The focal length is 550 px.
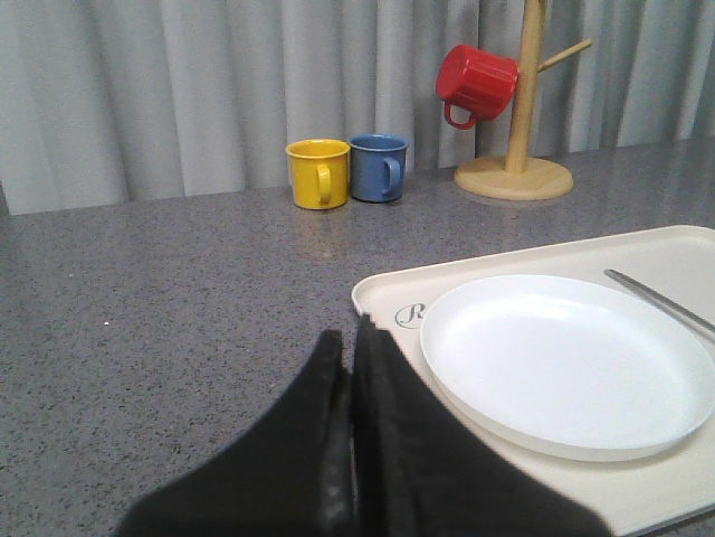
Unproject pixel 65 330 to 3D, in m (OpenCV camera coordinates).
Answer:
(-0.226, 0.067, 0.426)

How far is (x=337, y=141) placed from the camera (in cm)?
66.2

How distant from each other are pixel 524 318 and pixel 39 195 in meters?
0.554

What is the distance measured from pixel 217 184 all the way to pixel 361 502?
64.5cm

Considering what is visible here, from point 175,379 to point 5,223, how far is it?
0.393 metres

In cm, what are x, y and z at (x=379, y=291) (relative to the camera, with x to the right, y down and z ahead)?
(1.8, 4.0, 46.4)

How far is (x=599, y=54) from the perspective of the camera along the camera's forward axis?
79.2 cm

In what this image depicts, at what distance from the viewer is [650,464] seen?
296 mm

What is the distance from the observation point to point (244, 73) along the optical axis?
2.189 feet

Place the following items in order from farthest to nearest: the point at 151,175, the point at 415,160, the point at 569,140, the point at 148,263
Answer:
the point at 569,140
the point at 415,160
the point at 151,175
the point at 148,263

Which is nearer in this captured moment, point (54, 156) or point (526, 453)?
point (526, 453)

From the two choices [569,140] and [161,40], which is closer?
[161,40]

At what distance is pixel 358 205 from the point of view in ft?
2.162

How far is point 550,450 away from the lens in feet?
0.972

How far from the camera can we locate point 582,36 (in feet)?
2.525

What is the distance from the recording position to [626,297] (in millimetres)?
412

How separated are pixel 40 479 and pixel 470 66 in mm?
542

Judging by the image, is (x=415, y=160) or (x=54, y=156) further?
(x=415, y=160)

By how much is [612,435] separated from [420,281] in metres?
0.203

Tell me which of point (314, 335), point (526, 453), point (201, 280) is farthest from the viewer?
point (201, 280)

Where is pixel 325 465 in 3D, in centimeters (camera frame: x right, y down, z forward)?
(-0.4, 2.8, 7.0)

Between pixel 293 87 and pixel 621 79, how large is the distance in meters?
0.500

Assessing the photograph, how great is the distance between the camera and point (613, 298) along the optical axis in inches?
16.39
